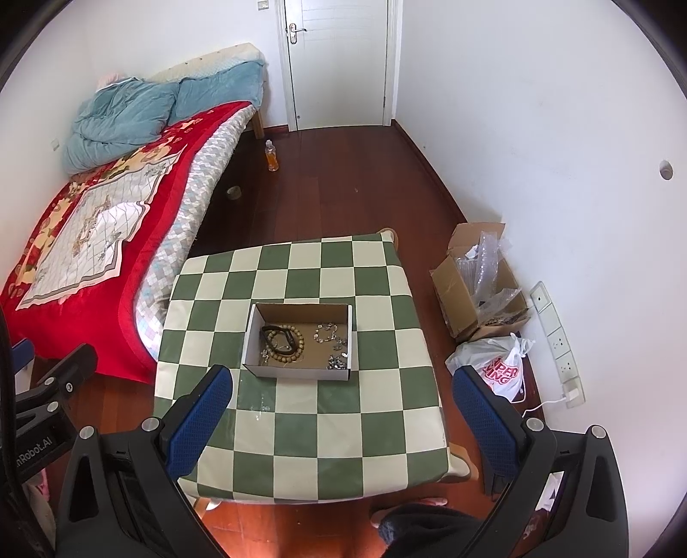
Question: the depth at the surface at column 305, row 178?
Answer: 155.8cm

Question: Where along the depth axis is the surface at column 339, row 472, counting from the camera?
Answer: 36.0cm

Question: How far does the box located at column 299, row 340 lie from the point of view of this shot? (Use "not visible" if it's out of view.)
Answer: 49.3cm

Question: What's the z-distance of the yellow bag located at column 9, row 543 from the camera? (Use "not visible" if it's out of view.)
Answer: not visible

